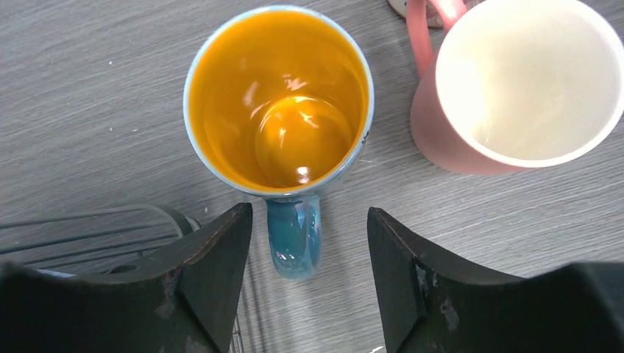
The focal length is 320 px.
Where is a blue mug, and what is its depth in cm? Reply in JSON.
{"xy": [280, 92], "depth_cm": 19.3}
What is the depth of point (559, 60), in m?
0.154
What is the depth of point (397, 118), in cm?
24.7
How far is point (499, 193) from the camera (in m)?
0.237
